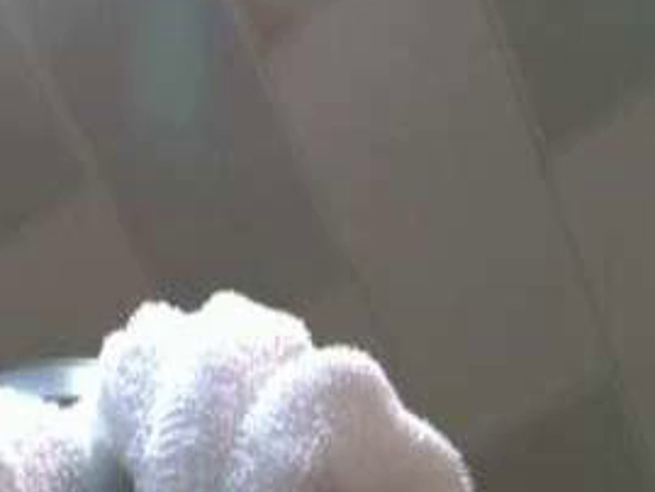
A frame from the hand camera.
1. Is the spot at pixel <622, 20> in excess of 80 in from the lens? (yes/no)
no
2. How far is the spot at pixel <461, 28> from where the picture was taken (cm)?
about 116.4 cm
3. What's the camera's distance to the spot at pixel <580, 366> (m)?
about 1.337 m
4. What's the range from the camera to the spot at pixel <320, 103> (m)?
about 1.190 m
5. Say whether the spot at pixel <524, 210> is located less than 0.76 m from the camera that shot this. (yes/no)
no
